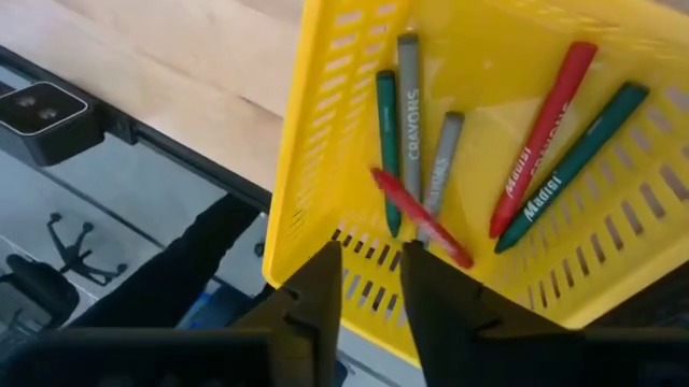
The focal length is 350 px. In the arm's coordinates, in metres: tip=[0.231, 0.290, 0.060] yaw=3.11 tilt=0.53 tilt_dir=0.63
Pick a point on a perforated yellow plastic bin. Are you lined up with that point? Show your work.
Perforated yellow plastic bin: pixel (606, 242)
Where the gripper would land: (428, 152)
Gap right in the image ≈ 0.065 m
Gap up in the image ≈ 0.004 m
Image right, in the arm's axes = (cos(yaw), sin(yaw)) = (cos(3.11), sin(3.11)) = (-1.000, 0.032)
Image up, in the arm's axes = (-sin(yaw), cos(yaw)) = (-0.032, -1.000)
Move = gap right * image right + gap up * image up = 0.065 * (-1.000, 0.032) + 0.004 * (-0.032, -1.000) = (-0.065, -0.002) m
Goal = tip + move = (0.231, 0.290) + (-0.065, -0.002) = (0.166, 0.288) m
Length of the move = sqrt((-0.065)^2 + (-0.002)^2) = 0.065 m
Lined up (within 0.02 m)? 0.065 >= 0.02, so no
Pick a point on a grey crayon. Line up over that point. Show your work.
Grey crayon: pixel (407, 41)
Where the gripper would land: (428, 152)
Gap right in the image ≈ -0.014 m
Gap up in the image ≈ 0.047 m
Image right, in the arm's axes = (cos(yaw), sin(yaw)) = (cos(3.11), sin(3.11)) = (-1.000, 0.032)
Image up, in the arm's axes = (-sin(yaw), cos(yaw)) = (-0.032, -1.000)
Move = gap right * image right + gap up * image up = -0.014 * (-1.000, 0.032) + 0.047 * (-0.032, -1.000) = (0.012, -0.047) m
Goal = tip + move = (0.231, 0.290) + (0.012, -0.047) = (0.243, 0.243) m
Length of the move = sqrt(0.012^2 + (-0.047)^2) = 0.049 m
Already lined up (within 0.02 m)? 0.049 >= 0.02, so no
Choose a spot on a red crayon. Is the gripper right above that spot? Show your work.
Red crayon: pixel (582, 49)
Where the gripper would land: (428, 152)
Gap right in the image ≈ 0.043 m
Gap up in the image ≈ 0.050 m
Image right, in the arm's axes = (cos(yaw), sin(yaw)) = (cos(3.11), sin(3.11)) = (-1.000, 0.032)
Image up, in the arm's axes = (-sin(yaw), cos(yaw)) = (-0.032, -1.000)
Move = gap right * image right + gap up * image up = 0.043 * (-1.000, 0.032) + 0.050 * (-0.032, -1.000) = (-0.045, -0.049) m
Goal = tip + move = (0.231, 0.290) + (-0.045, -0.049) = (0.186, 0.241) m
Length of the move = sqrt((-0.045)^2 + (-0.049)^2) = 0.067 m
Lined up (within 0.02 m)? 0.067 >= 0.02, so no
